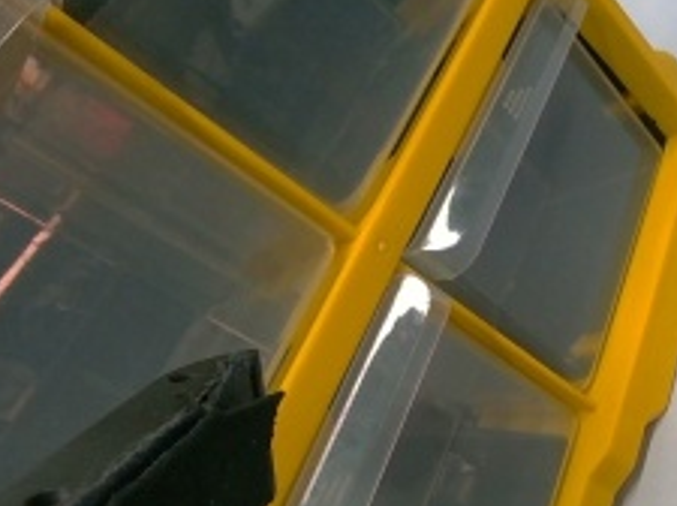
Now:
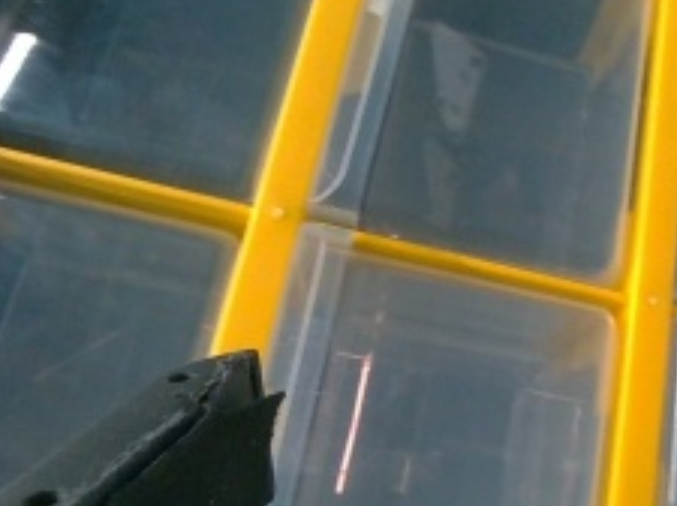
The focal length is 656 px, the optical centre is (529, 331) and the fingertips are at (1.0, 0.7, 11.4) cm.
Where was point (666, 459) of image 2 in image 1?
[336, 409]
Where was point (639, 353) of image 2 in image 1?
[348, 293]
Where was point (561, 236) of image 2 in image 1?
[318, 149]
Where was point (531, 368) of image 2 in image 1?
[224, 288]
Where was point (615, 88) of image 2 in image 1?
[418, 53]
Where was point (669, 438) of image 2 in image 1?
[347, 388]
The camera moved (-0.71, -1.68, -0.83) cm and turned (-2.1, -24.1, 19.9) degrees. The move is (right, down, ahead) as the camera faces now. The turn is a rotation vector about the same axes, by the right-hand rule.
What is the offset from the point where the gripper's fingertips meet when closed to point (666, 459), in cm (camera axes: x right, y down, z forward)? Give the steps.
Same point in image 1: (336, 409)
Lens distortion: small
Corrected for the turn = (336, 409) rotated by (2.1, 24.1, -19.9) degrees = (645, 395)
Shift in y = 395 − 459 = -64 px
Pixels from centre = 395 − 331 = 64 px
Depth = (focal length × move down − pixels from centre × move ahead) ÷ shift = (656 × (-1.68) − 64 × (-0.83)) ÷ (-64) = (-1102.08 − (-53.12)) ÷ (-64) = -1048.96 ÷ (-64) = 16.4 cm
Right of the camera = (x − centre x) × depth ÷ focal length = (666 − 529) × 16.4 ÷ 656 = 3.4 cm
Down from the camera = (y − centre y) × depth ÷ focal length = (459 − 331) × 16.4 ÷ 656 = 3.2 cm
From the fingertips = (right, down, depth) − fingertips = (3.4, 3.2, 16.4) − (1.0, 0.7, 11.4) = (2.4, 2.5, 5.0) cm
Would the fingertips close on that exact spot? no
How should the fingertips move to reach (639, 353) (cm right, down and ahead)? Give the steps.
Same point in image 1: (348, 293)
Lens distortion: small
Corrected for the turn = (348, 293) rotated by (2.1, 24.1, -19.9) degrees = (617, 285)
Shift in y = 285 − 353 = -68 px
Pixels from centre = 285 − 331 = -46 px
Depth = (focal length × move down − pixels from centre × move ahead) ÷ shift = (656 × (-1.68) − (-46) × (-0.83)) ÷ (-68) = (-1102.08 − 38.18) ÷ (-68) = -1140.26 ÷ (-68) = 16.8 cm
Right of the camera = (x − centre x) × depth ÷ focal length = (639 − 529) × 16.8 ÷ 656 = 2.8 cm
Down from the camera = (y − centre y) × depth ÷ focal length = (353 − 331) × 16.8 ÷ 656 = 0.6 cm
From the fingertips = (right, down, depth) − fingertips = (2.8, 0.6, 16.8) − (1.0, 0.7, 11.4) = (1.8, -0.1, 5.4) cm
Would the fingertips close on that exact spot? no
